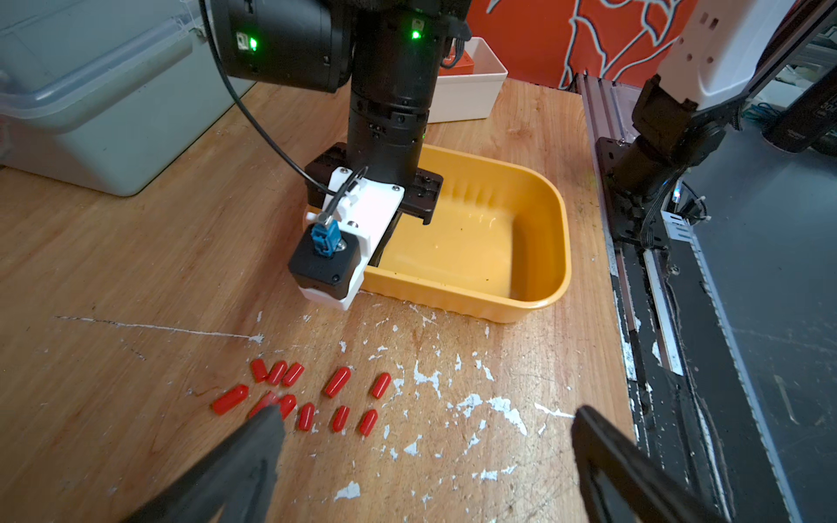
[request] Exercise: find the lateral displacement from the fingertips to the box near x=561, y=236. Roughly is fine.
[reply] Right 13 centimeters.
[request] What's the approach-axis offset to the white dish near x=471, y=90 from the fingertips? Roughly is fine.
[reply] ~43 centimeters.
[request] Do we move right or left to line up with the white dish near x=471, y=90?
[reply] Right.
[request] I need the approach-axis distance from the fingertips to the box near x=561, y=236. Roughly is fine.
[reply] ~20 centimeters.
[request] In the camera on the hand, the white dish near x=471, y=90 is how much up or down from the gripper center line? Roughly is fine.
[reply] Up 9 centimeters.
